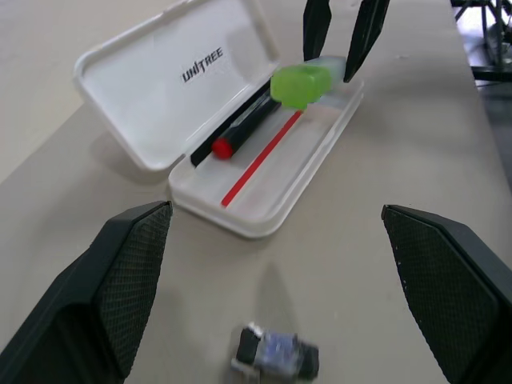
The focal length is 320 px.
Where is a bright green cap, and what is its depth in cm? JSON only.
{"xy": [298, 86], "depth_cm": 19.9}
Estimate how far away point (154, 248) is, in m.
0.087
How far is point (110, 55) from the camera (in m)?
0.216
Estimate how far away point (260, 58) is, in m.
0.331
